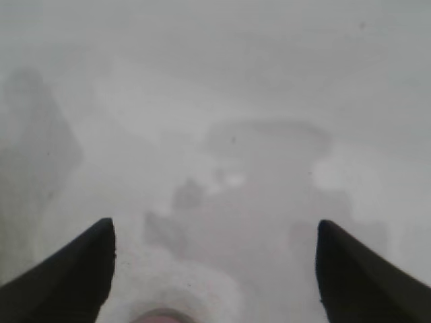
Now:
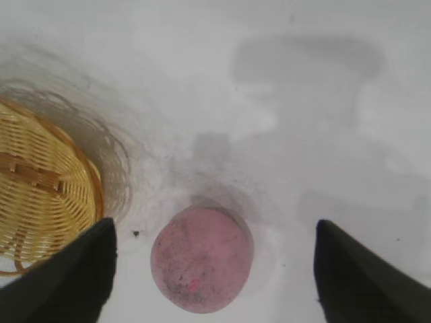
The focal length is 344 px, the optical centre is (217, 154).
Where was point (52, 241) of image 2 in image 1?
out of view
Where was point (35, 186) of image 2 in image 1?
out of view
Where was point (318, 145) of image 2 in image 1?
[263, 248]
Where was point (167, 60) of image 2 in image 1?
[126, 172]
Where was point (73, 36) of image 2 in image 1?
[40, 150]
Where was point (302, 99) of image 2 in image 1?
[246, 207]
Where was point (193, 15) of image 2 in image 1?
[151, 135]
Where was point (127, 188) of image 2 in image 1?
hidden
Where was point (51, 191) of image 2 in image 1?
out of view
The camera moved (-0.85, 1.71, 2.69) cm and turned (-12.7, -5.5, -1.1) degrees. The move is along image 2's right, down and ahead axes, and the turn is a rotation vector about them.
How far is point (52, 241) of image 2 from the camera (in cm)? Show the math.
Match in image 1: out of view, so can't triangulate
Estimated depth ≈ 24.3 cm
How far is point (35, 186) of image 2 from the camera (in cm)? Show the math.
Match in image 1: out of view, so can't triangulate
Estimated depth ≈ 24.2 cm
